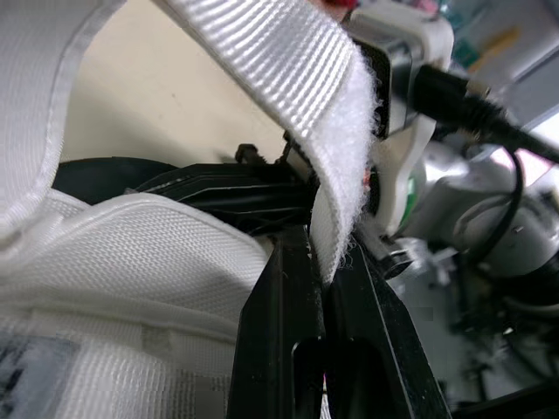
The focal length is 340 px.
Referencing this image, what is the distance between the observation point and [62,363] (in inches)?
2.50

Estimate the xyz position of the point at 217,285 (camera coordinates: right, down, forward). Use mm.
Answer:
(-20, 23, 108)

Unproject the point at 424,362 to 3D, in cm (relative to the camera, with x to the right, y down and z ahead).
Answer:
(2.4, 2.6, 5.7)

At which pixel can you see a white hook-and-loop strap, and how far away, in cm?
(288,78), 5.8 cm

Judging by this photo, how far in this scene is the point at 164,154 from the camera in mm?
194

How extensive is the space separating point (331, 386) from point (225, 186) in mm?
87

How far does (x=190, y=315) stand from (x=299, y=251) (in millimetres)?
42

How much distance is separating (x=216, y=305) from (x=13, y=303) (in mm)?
49

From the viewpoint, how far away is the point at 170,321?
3.53 inches

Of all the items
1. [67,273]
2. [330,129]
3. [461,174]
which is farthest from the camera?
[461,174]

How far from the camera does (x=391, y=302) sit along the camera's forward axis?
0.214ft

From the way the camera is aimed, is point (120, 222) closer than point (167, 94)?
Yes

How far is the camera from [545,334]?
0.754ft

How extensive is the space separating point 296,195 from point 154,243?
67 mm

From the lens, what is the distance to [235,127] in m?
0.25

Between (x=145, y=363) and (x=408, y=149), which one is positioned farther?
(x=408, y=149)

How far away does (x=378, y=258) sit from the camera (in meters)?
0.13

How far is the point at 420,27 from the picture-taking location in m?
0.12
